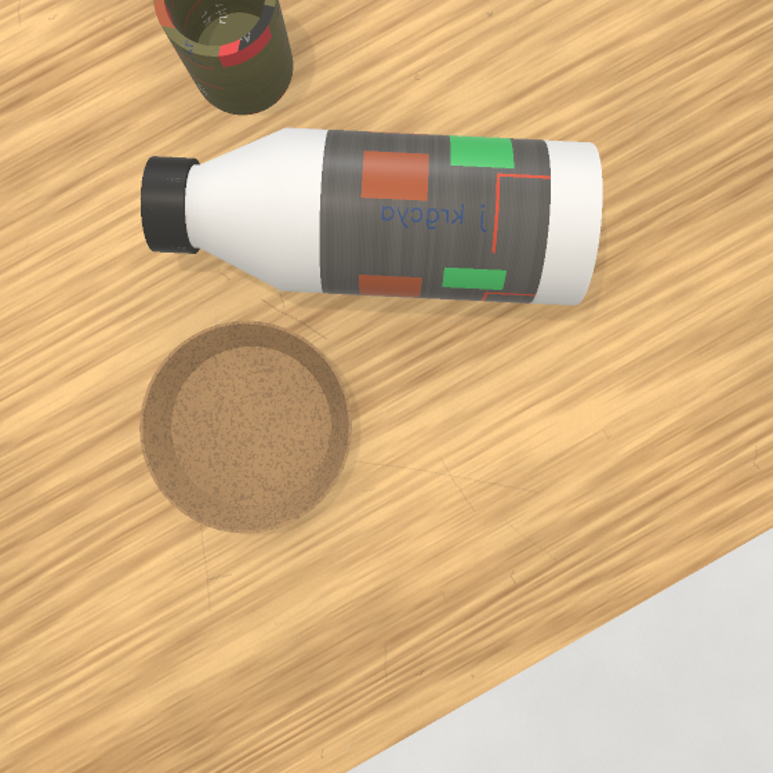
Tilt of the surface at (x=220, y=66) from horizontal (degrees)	90
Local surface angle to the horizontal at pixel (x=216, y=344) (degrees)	58
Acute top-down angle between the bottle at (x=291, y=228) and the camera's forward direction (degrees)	87
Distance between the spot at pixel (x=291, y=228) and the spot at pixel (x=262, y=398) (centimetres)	7
